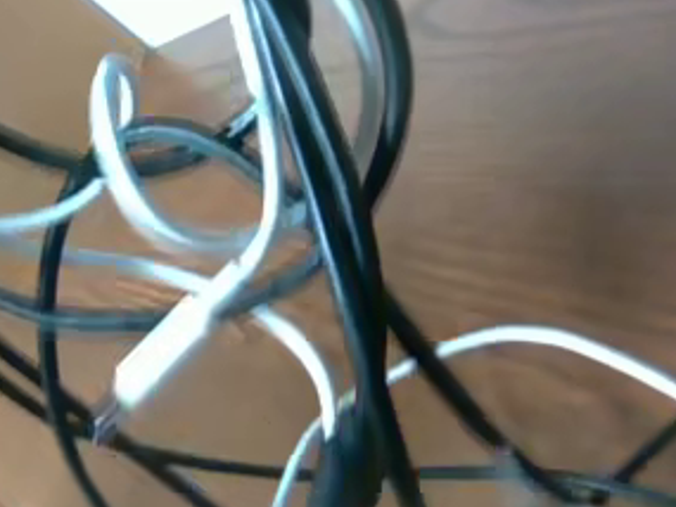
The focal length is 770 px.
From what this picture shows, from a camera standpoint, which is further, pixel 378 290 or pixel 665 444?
pixel 665 444

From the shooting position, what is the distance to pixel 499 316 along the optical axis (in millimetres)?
359

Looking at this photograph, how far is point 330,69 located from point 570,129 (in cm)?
24.2

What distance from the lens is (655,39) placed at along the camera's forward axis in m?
0.391

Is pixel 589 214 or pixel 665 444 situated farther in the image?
pixel 589 214

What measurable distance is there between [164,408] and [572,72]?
1.017 ft

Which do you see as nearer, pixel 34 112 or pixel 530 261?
pixel 530 261

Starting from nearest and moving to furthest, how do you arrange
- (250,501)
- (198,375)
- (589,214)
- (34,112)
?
(589,214)
(250,501)
(198,375)
(34,112)

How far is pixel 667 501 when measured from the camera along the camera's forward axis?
0.884ft

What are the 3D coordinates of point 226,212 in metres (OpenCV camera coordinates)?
(-0.086, -0.032, 0.587)

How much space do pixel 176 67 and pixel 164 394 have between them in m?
0.461

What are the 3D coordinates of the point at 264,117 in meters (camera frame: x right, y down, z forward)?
(-0.011, -0.020, 0.116)

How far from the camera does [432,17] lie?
0.537 meters

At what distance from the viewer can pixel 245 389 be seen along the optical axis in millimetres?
453

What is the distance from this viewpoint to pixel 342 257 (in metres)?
0.120

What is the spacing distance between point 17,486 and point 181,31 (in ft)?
1.834

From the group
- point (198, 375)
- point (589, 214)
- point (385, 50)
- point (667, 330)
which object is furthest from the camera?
point (198, 375)

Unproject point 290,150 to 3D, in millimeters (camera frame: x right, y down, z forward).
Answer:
(-8, -15, 117)

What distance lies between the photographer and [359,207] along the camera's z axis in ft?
0.393

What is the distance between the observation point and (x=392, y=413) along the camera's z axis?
0.422 ft

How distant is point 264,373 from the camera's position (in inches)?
17.68

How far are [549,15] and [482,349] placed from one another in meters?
0.203

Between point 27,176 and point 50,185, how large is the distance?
0.105 feet
